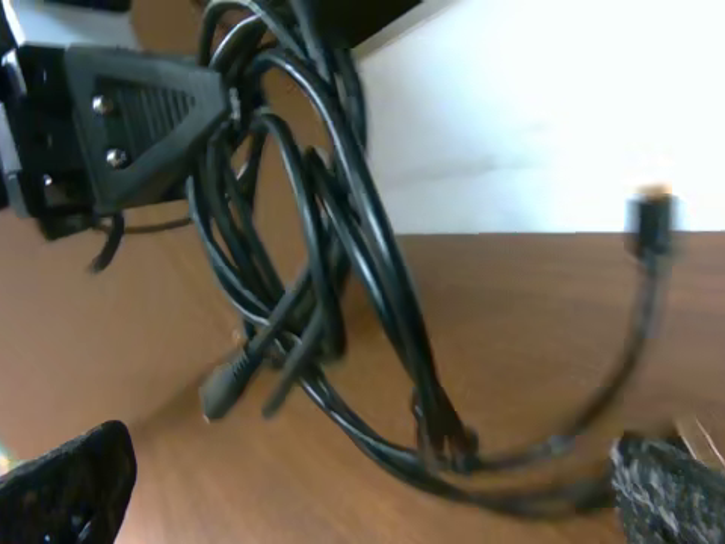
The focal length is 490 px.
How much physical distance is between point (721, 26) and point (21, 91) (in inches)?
22.32

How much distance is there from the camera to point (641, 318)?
1.654ft

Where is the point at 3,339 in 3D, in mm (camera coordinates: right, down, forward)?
(-574, 108, 797)

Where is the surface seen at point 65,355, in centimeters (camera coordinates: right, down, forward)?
(-50.3, 14.2, 84.3)

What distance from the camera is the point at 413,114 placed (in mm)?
860

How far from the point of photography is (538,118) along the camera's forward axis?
669 millimetres

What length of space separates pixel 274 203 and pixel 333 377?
439 millimetres

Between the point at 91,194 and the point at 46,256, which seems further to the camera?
the point at 46,256

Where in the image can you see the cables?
[314,257]

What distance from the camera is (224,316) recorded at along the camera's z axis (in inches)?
38.65

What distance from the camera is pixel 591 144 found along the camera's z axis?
0.629 meters

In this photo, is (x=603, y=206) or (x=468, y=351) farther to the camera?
(x=603, y=206)

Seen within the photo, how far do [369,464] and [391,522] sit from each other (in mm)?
84

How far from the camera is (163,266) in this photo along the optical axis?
2.986 ft

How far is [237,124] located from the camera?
19.1 centimetres

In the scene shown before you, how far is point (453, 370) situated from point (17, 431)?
0.731 m

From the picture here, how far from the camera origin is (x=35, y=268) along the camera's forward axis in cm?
80.8

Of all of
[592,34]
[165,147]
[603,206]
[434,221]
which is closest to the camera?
[165,147]
